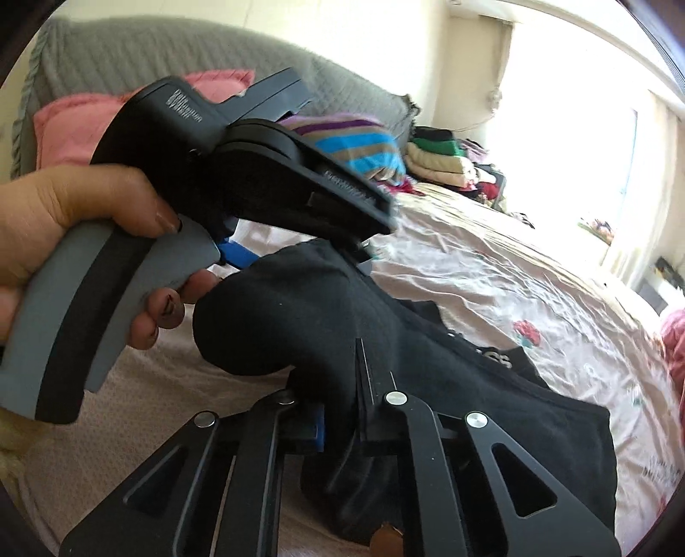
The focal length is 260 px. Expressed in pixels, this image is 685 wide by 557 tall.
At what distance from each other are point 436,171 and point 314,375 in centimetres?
186.5

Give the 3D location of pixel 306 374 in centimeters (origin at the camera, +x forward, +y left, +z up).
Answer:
(8.9, 1.2, -3.3)

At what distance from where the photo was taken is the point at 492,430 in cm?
6.0

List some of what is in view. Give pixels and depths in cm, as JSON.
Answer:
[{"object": "black garment", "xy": [492, 406], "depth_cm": 18.2}, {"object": "sheet", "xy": [492, 266], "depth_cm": 49.7}]

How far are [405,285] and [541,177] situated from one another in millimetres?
2688

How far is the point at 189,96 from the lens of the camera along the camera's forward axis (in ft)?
0.211

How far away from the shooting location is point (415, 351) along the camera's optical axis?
22.3cm

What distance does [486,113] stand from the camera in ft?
6.402

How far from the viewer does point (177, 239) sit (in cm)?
9.5

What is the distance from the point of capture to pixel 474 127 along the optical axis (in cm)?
209.6

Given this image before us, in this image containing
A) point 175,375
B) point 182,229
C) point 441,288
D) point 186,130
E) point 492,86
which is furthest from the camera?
point 492,86

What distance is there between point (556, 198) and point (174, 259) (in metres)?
2.941

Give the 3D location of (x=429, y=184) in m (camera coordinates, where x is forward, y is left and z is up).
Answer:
(1.558, -0.583, 0.636)

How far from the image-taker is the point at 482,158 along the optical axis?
6.039 feet

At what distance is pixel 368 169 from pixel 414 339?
67.4 centimetres

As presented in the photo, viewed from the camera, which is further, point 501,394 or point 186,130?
point 501,394

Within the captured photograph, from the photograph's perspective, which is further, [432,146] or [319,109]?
[432,146]

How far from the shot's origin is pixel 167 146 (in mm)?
63
